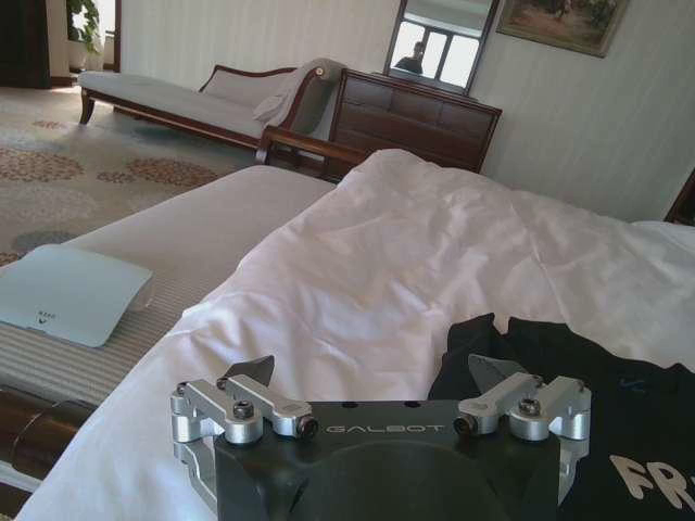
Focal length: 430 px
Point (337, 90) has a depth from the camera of 3333 millimetres.
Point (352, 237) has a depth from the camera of 705 millimetres.
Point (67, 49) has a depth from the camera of 4364 millimetres.
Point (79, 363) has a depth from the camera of 582 millimetres.
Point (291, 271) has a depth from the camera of 507 millimetres.
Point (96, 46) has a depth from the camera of 4698 millimetres.
